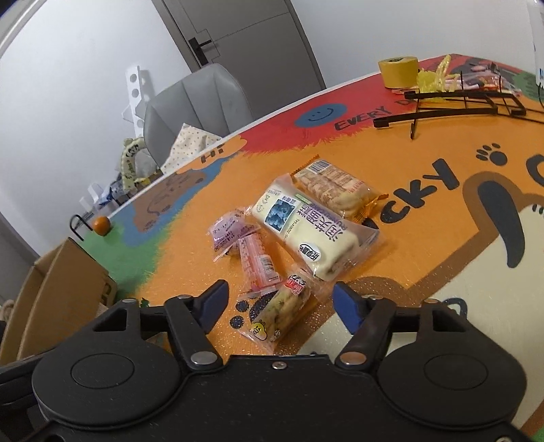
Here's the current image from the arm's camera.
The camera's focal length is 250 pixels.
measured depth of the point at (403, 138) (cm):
27.6
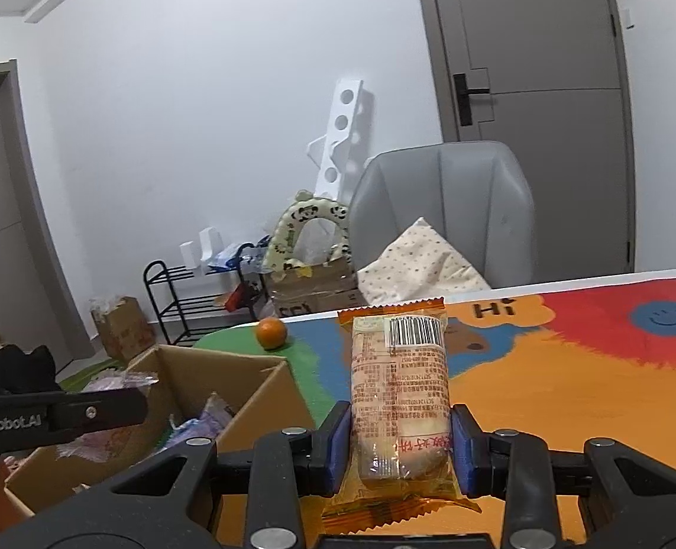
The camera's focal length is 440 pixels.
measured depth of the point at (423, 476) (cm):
11.6
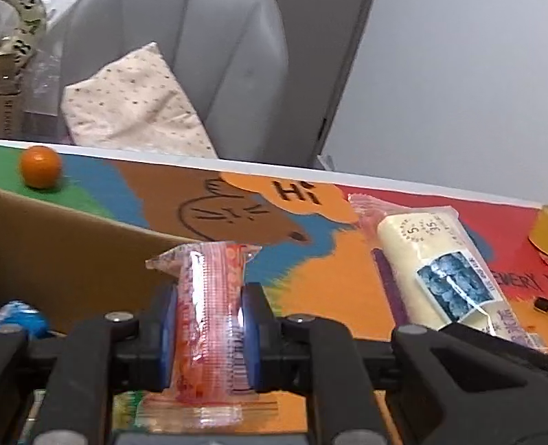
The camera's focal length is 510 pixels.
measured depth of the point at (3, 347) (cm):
8.4
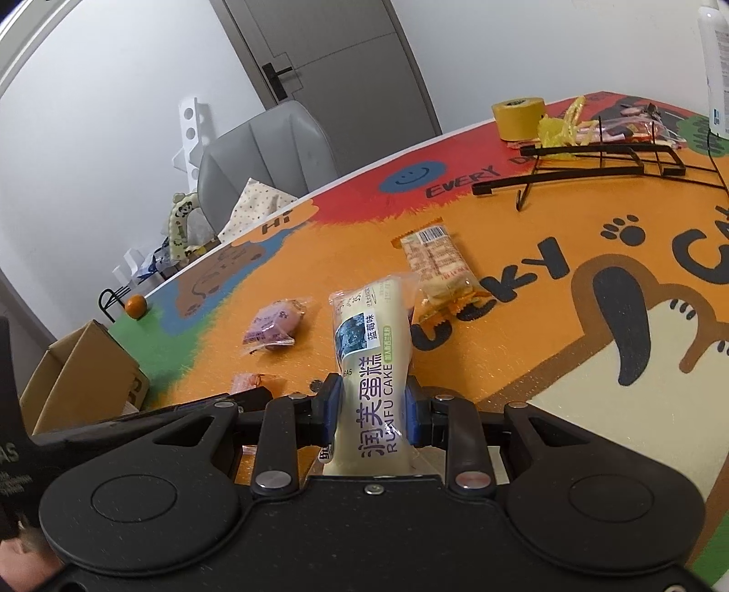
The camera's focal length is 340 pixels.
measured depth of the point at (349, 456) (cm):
11.4
